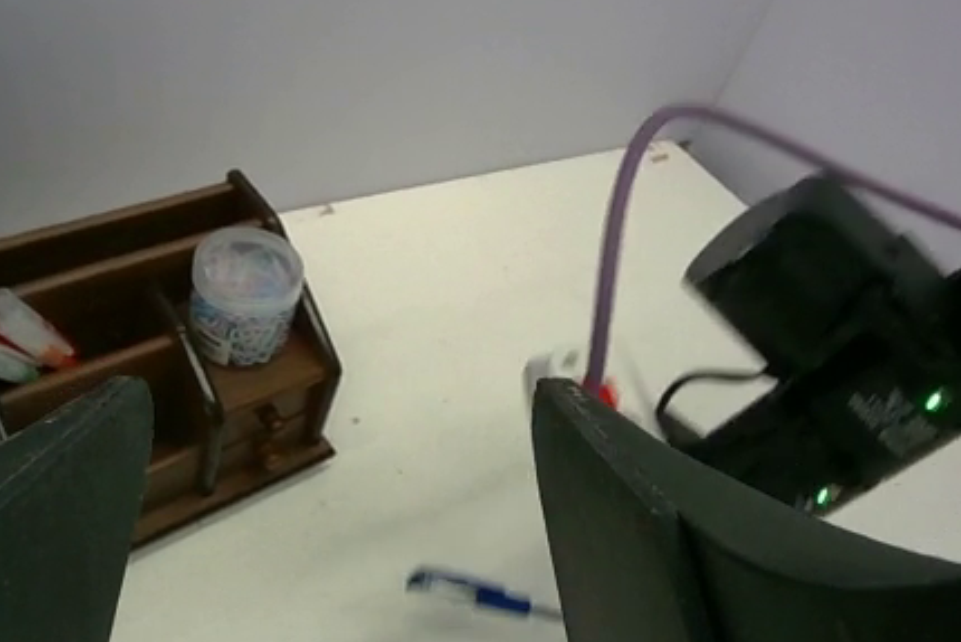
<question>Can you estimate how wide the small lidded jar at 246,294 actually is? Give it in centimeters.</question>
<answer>5.8</answer>
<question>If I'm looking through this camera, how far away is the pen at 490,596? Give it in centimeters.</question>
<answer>50.0</answer>
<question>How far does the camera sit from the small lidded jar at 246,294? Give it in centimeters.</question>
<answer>46.4</answer>
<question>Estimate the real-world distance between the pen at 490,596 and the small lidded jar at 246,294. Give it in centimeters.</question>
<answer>22.2</answer>
